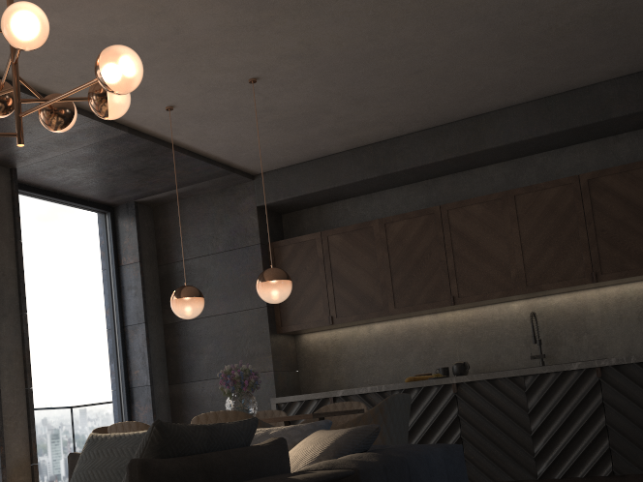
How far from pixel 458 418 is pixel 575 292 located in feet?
4.68

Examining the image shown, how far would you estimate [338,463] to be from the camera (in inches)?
109

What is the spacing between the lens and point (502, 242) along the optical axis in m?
7.15

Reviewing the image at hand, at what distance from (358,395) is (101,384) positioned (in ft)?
7.94

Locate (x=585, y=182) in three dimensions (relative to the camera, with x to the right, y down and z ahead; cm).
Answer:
(205, -44, 692)

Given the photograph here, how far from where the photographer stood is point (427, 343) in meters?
7.66

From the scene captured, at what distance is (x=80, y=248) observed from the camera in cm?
790

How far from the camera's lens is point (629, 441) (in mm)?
6271

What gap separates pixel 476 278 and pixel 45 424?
3830 mm

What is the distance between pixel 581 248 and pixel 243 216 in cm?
304

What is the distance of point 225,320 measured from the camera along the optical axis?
26.4ft

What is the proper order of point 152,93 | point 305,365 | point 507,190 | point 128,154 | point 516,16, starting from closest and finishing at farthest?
point 516,16 → point 152,93 → point 128,154 → point 507,190 → point 305,365

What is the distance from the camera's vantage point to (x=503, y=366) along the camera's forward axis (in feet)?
24.1

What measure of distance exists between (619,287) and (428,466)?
4302 millimetres

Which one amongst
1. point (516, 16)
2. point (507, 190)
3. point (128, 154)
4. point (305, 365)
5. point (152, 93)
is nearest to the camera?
point (516, 16)

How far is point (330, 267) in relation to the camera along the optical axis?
307 inches

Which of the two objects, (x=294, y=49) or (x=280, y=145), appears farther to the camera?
(x=280, y=145)

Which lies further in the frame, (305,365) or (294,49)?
(305,365)

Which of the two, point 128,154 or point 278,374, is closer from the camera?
point 128,154

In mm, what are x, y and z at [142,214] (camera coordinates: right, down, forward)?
(-1768, -264, 8429)

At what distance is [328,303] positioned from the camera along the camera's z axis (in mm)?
7760

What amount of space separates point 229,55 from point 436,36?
4.33 ft

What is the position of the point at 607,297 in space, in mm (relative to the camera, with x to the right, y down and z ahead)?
(2296, 466, 7059)
